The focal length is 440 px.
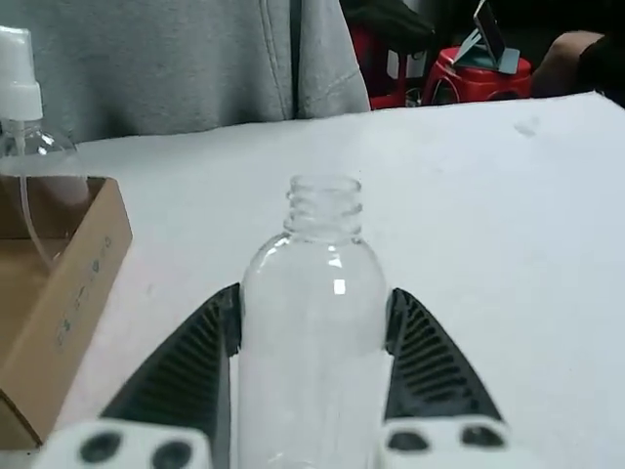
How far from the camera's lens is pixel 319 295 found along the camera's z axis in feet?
0.40

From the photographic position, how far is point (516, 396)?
239mm

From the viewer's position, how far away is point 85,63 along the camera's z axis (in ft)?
1.29

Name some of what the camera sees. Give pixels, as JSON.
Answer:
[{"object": "clear open-necked bottle", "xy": [312, 303]}]

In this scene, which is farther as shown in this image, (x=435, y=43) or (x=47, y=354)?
(x=435, y=43)

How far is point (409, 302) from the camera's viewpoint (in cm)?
12.8

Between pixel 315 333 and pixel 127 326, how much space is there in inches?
7.34

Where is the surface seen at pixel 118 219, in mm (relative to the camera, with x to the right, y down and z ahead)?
(-138, -11, 301)

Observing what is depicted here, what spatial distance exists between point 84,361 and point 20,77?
0.504 feet

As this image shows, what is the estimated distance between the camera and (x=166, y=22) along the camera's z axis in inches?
15.06

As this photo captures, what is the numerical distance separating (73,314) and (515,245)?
0.983 ft

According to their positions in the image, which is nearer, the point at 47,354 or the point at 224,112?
the point at 47,354

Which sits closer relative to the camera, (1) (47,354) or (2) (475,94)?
(1) (47,354)

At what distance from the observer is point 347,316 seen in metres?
0.12

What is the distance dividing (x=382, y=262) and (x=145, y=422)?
9.90 inches

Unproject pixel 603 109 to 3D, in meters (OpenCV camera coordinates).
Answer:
(0.331, -0.147, 0.519)

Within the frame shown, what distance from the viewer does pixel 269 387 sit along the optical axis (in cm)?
13.0

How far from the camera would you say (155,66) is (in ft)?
1.33
